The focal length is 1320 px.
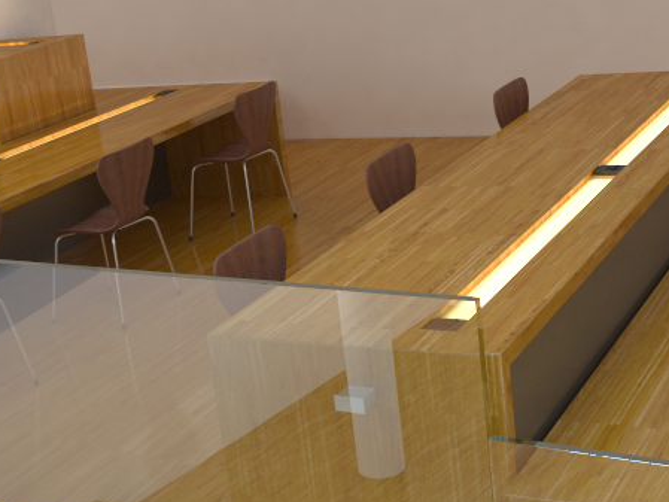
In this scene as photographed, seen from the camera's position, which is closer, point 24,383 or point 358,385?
point 358,385

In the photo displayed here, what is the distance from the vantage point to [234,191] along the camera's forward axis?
710 cm

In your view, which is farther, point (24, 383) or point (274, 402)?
point (24, 383)

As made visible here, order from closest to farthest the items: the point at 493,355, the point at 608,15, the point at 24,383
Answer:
the point at 493,355 < the point at 24,383 < the point at 608,15

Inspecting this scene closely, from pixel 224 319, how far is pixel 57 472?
84 centimetres

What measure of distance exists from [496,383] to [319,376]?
0.41 m

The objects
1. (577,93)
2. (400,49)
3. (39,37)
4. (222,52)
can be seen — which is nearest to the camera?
(577,93)

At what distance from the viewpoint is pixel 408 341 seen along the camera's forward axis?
114 inches

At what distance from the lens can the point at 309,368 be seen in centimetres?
306

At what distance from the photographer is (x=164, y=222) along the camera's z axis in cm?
674

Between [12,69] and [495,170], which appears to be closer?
[495,170]

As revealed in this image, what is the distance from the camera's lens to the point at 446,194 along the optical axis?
4270mm

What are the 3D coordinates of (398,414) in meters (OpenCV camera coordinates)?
(0.14, 0.37, 2.97)

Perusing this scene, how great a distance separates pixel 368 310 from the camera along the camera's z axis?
2924 mm

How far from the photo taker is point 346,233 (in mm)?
6163

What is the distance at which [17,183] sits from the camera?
17.1 feet

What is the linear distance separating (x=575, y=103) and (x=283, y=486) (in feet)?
8.80

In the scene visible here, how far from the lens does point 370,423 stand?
302cm

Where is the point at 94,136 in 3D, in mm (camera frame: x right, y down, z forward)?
(-1094, -523, 5980)

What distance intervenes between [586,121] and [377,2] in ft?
9.90

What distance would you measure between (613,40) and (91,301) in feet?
15.2

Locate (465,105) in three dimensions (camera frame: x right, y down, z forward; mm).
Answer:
(756, -847, 7769)

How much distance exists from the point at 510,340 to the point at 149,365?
927 millimetres
